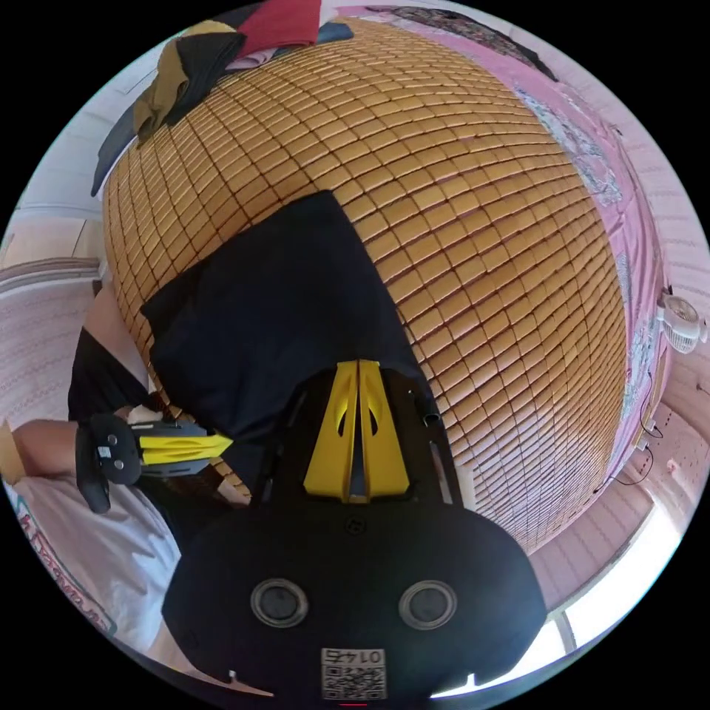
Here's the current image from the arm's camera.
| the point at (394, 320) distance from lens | 8.3 in |
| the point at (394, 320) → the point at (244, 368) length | 7.0 in |
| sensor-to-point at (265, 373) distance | 8.6 in |
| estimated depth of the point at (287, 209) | 7.0 in |
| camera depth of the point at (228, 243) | 7.4 in |
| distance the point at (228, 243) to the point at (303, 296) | 4.5 in |
